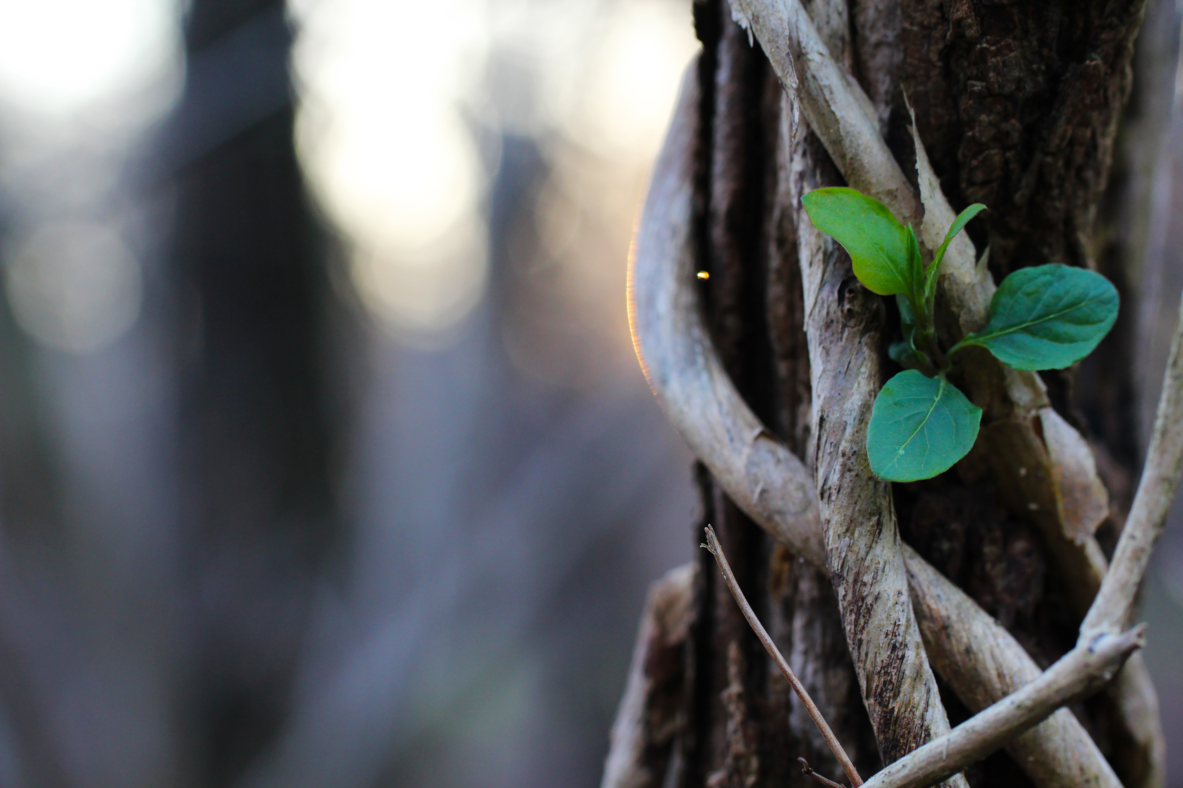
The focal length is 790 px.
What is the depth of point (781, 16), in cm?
18.3
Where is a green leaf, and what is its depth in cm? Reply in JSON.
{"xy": [1047, 317], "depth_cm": 17.4}
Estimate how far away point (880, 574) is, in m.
0.171
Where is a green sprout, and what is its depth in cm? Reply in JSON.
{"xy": [1009, 332], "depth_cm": 17.6}
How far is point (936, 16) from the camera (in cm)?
19.0
